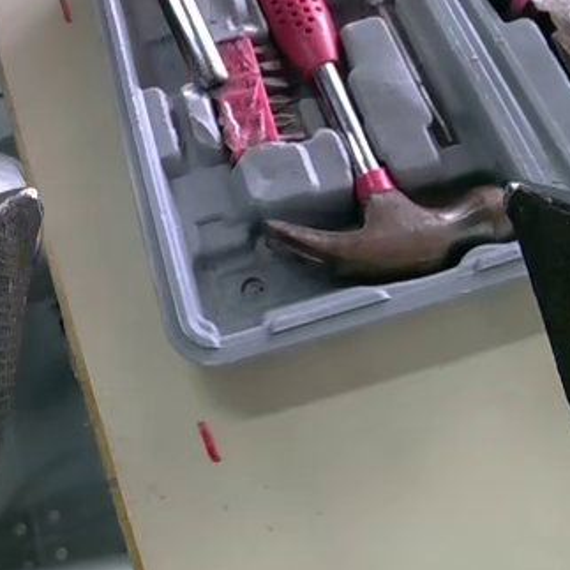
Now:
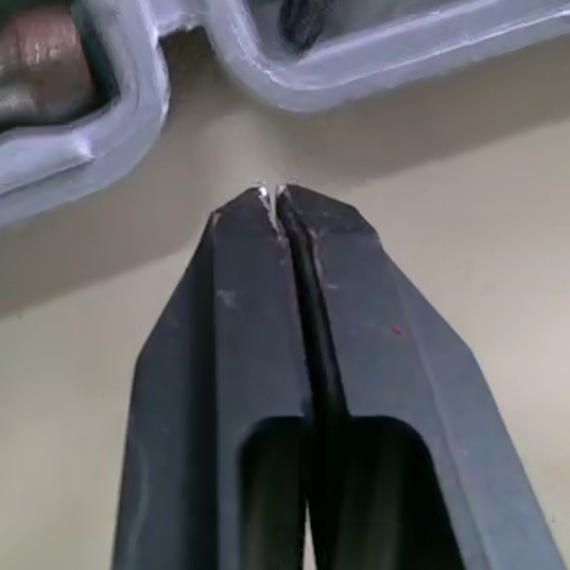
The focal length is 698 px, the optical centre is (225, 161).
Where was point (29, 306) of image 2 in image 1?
[478, 348]
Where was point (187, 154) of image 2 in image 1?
hidden
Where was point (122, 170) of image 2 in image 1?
hidden
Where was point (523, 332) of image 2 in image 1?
out of view
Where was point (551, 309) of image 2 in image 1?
out of view
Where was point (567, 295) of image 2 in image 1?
out of view
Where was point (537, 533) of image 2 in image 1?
out of view
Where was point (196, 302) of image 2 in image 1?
on the gripper
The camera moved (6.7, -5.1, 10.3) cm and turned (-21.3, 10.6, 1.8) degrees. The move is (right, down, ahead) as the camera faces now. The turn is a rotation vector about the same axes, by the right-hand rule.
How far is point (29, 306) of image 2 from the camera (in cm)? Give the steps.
Same point in image 1: (478, 348)
Lens distortion: small
With the camera's turn undone = (478, 348) rotated by (21.3, -10.6, -1.8) degrees = (335, 75)
Shift in x = 335 − 29 = 306 px
Pixels from centre = 335 − 225 = 110 px
Depth = (focal length × move right − pixels from centre × move ahead) / shift = (698 × 6.7 − 110 × 10.3) / 306 = (4676.6 − 1133) / 306 = 3543.6 / 306 = 11.6 cm
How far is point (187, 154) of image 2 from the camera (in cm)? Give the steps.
Same point in image 1: hidden, so can't triangulate
Estimated depth ≈ 12.0 cm
